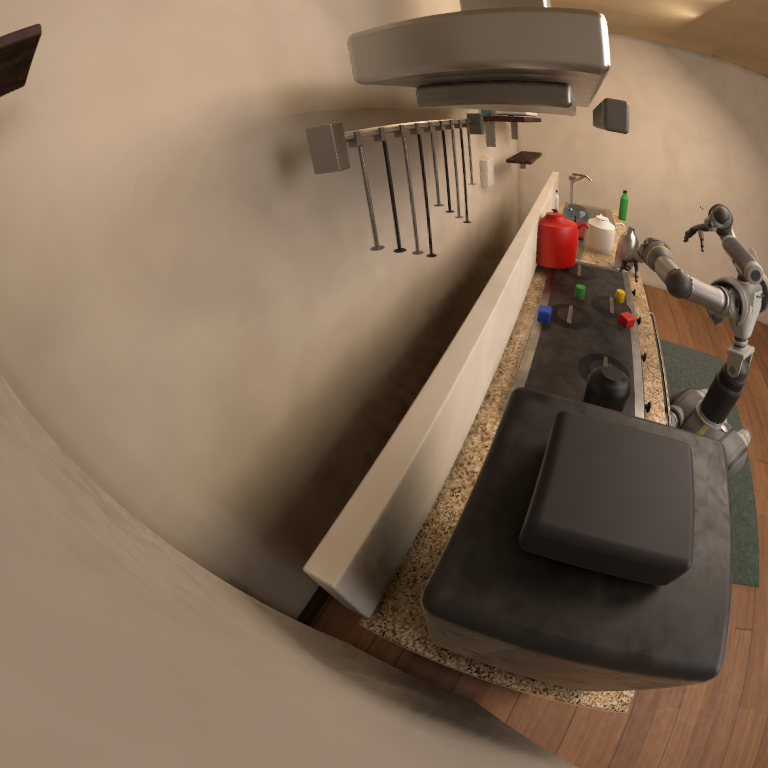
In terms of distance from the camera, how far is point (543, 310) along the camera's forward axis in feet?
3.947

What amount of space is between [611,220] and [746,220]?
2005 millimetres

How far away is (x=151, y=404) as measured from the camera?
61.3 centimetres

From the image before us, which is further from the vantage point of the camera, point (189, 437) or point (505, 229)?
point (505, 229)

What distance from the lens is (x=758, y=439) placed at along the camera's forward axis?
4.916 feet

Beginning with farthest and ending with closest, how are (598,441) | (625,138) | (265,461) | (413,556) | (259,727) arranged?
(625,138) → (265,461) → (413,556) → (598,441) → (259,727)

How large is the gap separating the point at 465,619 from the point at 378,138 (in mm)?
1007

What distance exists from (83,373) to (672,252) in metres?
4.544

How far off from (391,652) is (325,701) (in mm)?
1429

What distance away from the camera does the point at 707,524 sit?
262 millimetres

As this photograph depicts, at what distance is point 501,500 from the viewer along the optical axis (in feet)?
1.166

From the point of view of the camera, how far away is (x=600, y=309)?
124.2 cm

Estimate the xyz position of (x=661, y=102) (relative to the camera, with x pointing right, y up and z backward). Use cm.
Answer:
(264.1, 267.9, -179.6)

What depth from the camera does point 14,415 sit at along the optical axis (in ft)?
0.563

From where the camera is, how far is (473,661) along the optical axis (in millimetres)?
521

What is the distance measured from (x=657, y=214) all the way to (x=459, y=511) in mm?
3843

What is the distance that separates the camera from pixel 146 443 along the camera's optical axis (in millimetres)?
615

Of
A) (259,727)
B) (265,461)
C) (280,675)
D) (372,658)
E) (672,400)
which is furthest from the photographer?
(672,400)

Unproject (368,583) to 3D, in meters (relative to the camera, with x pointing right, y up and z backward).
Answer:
(-0.027, -0.353, -0.553)

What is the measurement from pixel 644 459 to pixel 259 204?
872mm

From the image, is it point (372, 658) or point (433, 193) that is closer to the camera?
point (372, 658)

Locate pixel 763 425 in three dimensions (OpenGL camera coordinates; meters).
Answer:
(2.942, -0.322, -1.555)

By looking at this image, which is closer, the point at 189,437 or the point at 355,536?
the point at 355,536
